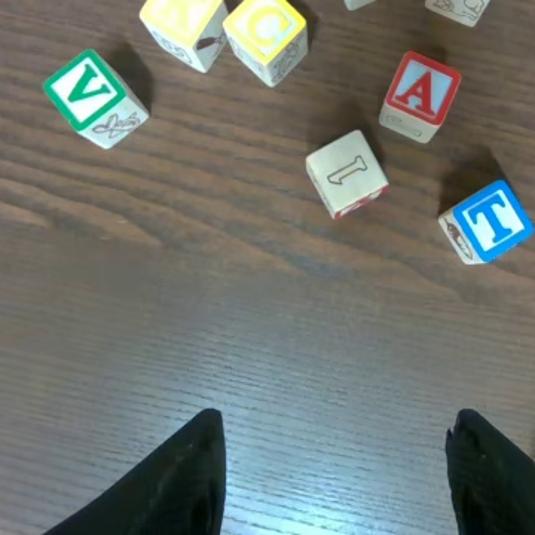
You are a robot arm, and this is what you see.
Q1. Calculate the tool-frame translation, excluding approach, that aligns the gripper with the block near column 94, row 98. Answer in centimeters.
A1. 11.2 centimeters left, 4.4 centimeters up

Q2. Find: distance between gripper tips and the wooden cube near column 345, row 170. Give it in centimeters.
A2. 15.3 centimeters

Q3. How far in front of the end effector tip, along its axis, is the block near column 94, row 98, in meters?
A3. 0.165 meters

